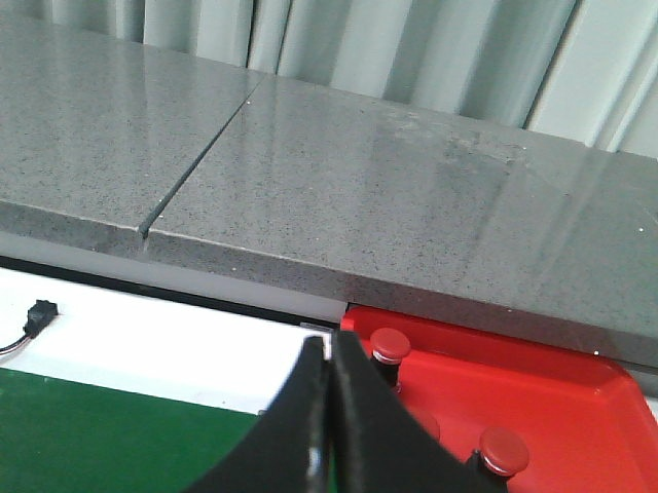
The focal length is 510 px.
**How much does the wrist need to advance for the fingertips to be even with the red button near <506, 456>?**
20.8 cm

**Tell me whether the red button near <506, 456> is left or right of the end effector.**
right

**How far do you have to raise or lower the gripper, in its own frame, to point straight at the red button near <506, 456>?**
22.4 cm down

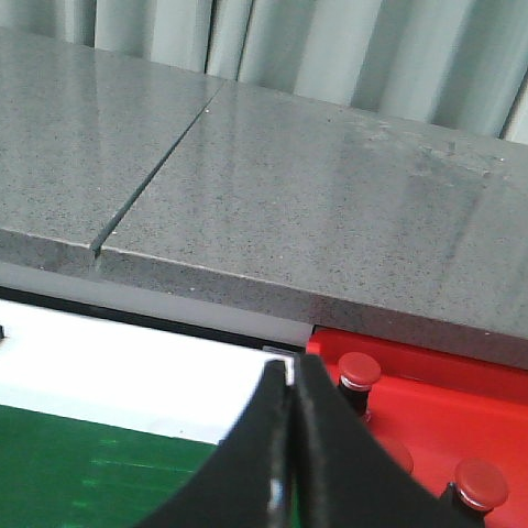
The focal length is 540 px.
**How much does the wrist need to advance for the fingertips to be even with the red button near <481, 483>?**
21.3 cm

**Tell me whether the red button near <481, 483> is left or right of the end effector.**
right

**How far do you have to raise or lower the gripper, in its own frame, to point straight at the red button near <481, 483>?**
22.4 cm down

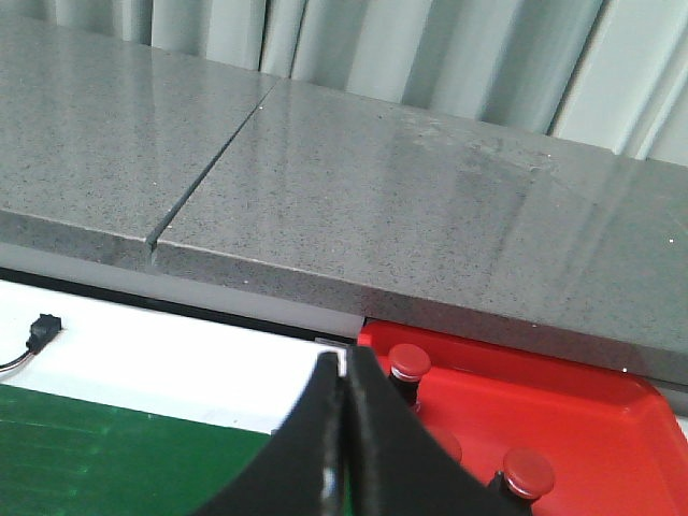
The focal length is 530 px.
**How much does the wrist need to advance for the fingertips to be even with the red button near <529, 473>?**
21.3 cm

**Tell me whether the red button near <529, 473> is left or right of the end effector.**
right

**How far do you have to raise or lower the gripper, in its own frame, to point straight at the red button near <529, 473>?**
22.4 cm down

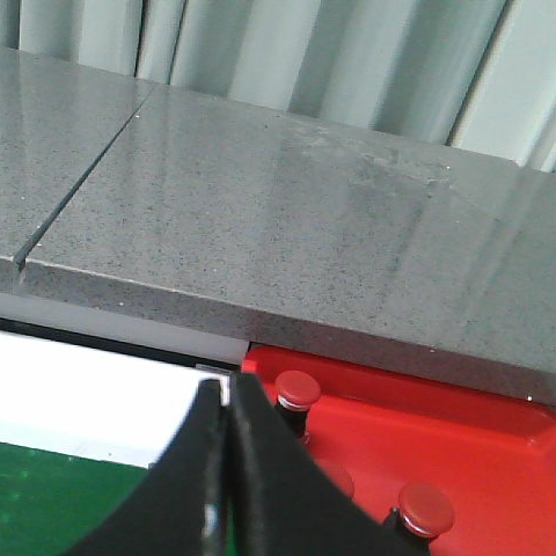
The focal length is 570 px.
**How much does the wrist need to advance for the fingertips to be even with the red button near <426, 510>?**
21.2 cm

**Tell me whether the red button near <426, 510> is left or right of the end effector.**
right

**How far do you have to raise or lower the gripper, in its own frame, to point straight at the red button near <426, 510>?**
22.4 cm down

